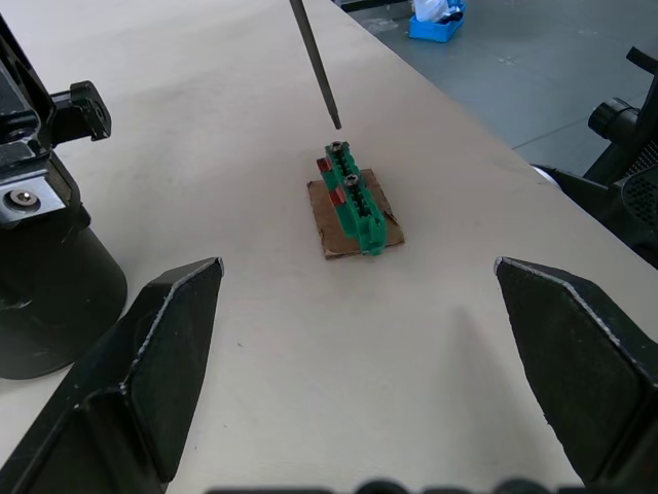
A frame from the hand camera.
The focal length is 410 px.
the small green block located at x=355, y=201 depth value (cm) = 13.8
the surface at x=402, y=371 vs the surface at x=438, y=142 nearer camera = surface at x=402, y=371
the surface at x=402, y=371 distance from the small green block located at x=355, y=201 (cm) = 5.8
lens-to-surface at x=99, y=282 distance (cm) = 12.1
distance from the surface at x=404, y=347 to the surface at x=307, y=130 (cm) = 11.6
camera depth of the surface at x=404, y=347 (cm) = 11.5
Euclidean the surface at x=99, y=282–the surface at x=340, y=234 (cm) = 7.8
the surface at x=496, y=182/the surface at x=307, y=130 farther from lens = surface at x=307, y=130
